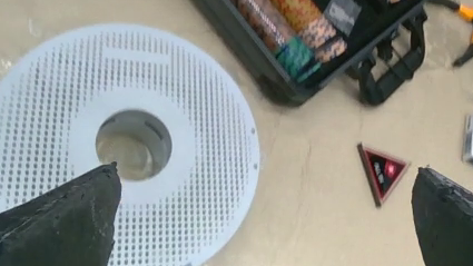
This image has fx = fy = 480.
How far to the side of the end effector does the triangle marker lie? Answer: right 11.0 centimeters
